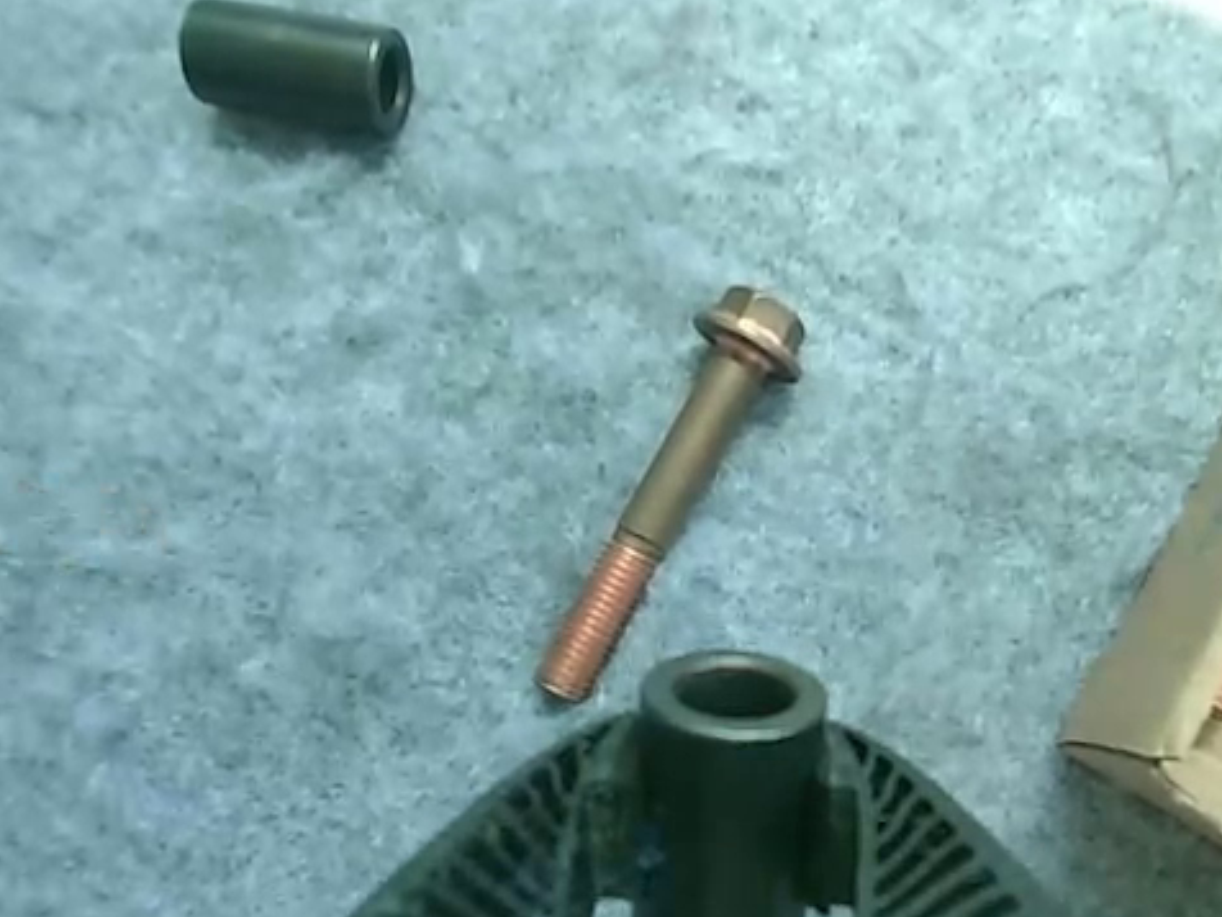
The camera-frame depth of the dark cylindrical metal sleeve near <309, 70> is 20cm.
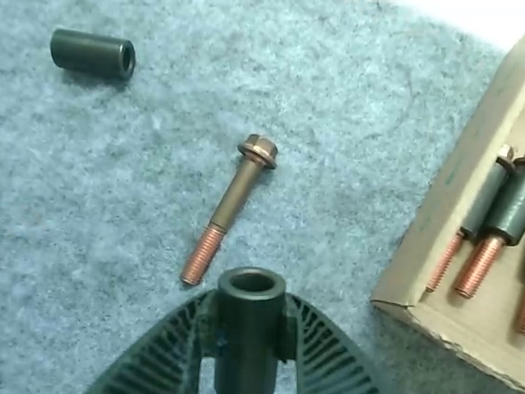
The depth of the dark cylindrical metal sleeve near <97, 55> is 20cm.
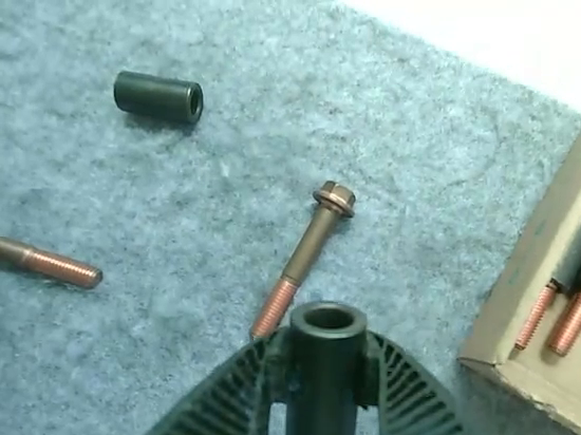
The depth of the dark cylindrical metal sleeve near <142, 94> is 21cm.
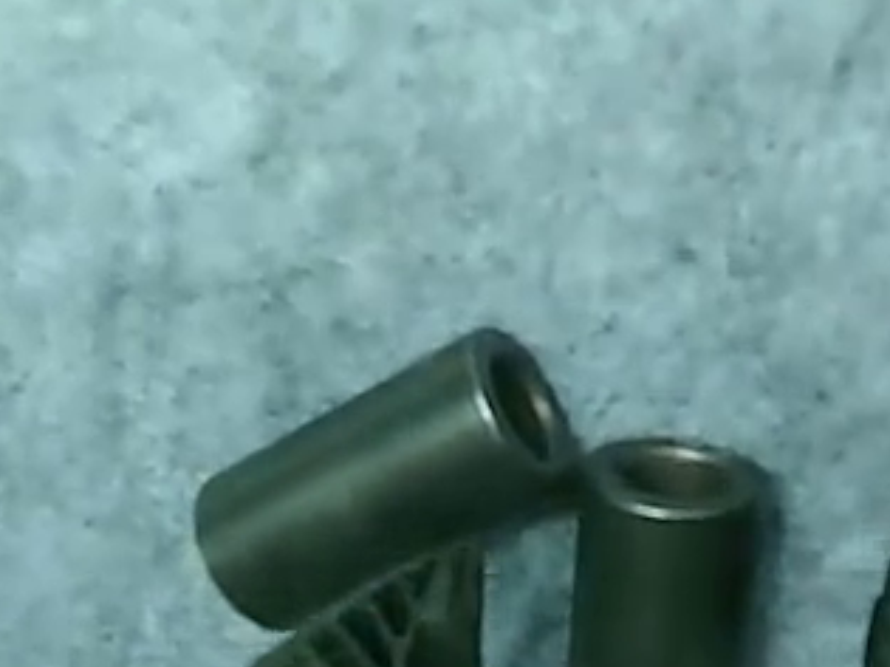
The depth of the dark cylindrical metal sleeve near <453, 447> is 11cm.
